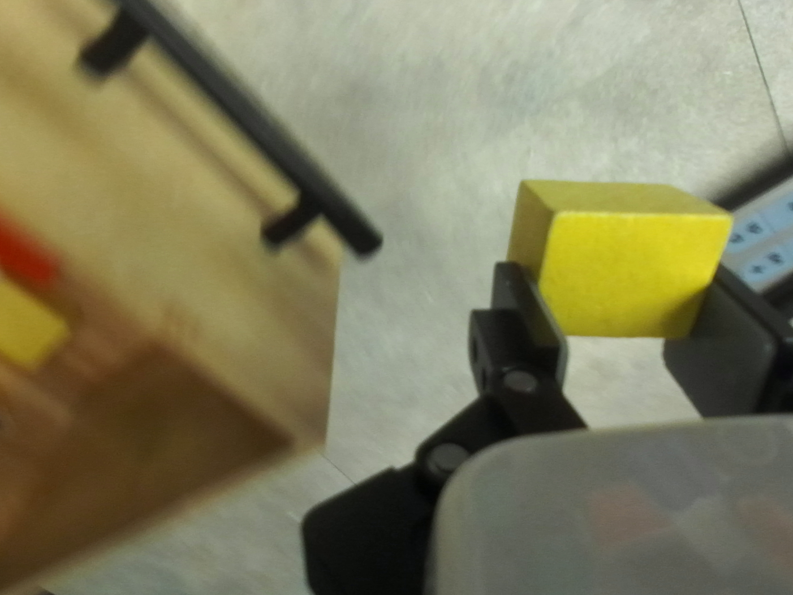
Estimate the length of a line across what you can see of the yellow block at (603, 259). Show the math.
Real size ~ 5.0 cm
Opposite edges: (507, 255), (718, 264)
Size in the image = sqrt((718 - 507)**2 + (264 - 255)**2) = 211 px
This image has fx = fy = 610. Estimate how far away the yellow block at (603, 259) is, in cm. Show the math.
Distance from the camera = focal length * real size / size in the image = 610 * 5.0 / 211 = 14.5 cm
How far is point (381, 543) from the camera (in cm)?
9.3
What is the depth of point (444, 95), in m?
0.256
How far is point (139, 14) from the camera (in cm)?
16.2
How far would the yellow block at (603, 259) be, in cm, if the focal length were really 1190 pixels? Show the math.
Distance from the camera = focal length * real size / size in the image = 1190 * 5.0 / 211 = 28.2 cm
